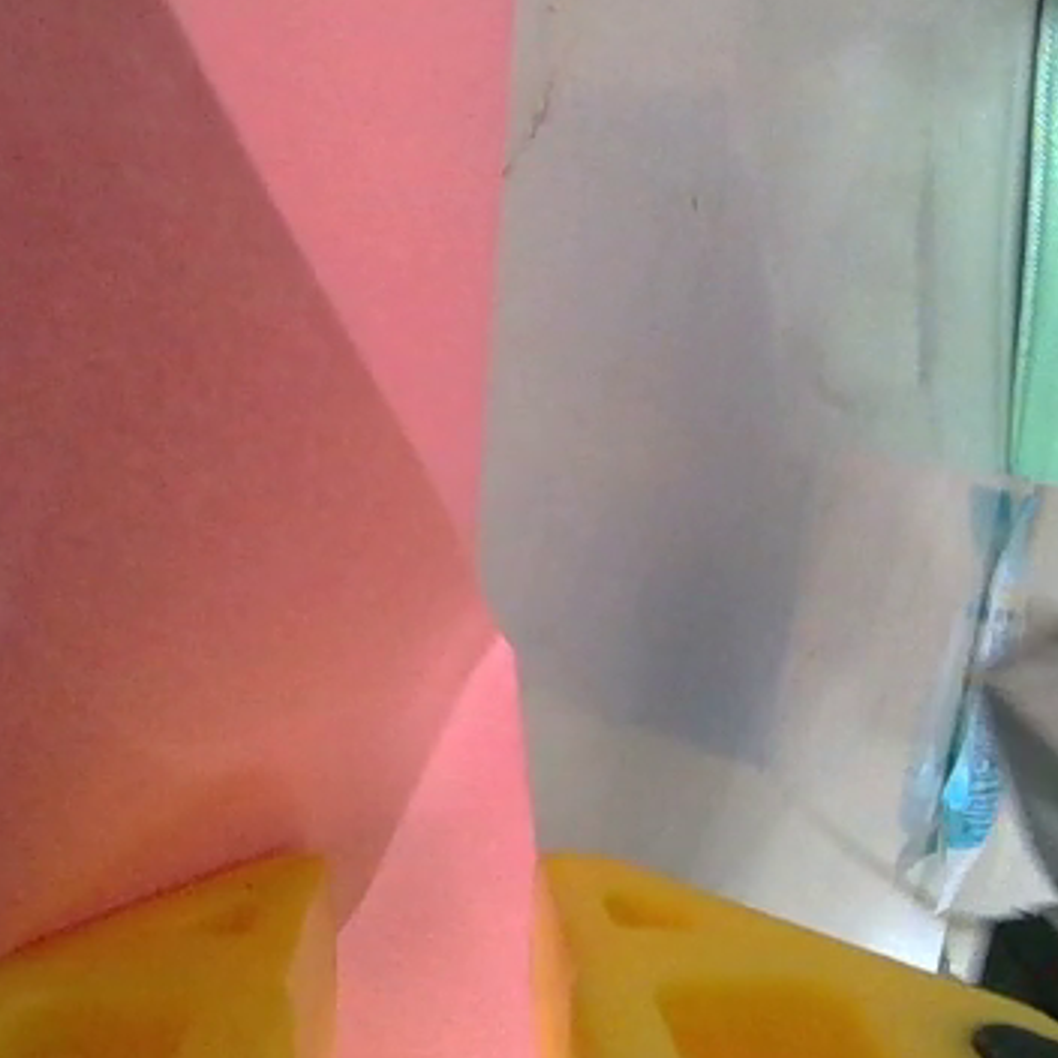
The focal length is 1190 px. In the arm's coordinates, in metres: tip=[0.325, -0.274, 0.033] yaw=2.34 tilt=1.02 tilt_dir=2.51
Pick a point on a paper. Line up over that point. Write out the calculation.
Paper: pixel (52, 419)
Spot straight below the gripper: (294, 860)
Error right in the picture ≈ -0.021 m
Error up in the picture ≈ 0.044 m
Picture right, in the arm's axes = (cos(yaw), sin(yaw)) = (cos(2.34), sin(2.34)) = (-0.696, 0.718)
Picture up, in the arm's axes = (-sin(yaw), cos(yaw)) = (-0.718, -0.696)
Move = error right × picture right + error up × picture up = -0.021 × (-0.696, 0.718) + 0.044 × (-0.718, -0.696) = (-0.017, -0.046) m
Goal = tip + move = (0.325, -0.274) + (-0.017, -0.046) = (0.308, -0.320) m
Distance to move = √((-0.017)² + (-0.046)²) = 0.049 m
Lined up before moving (within 0.02 m)? 0.049 ≥ 0.02, so no
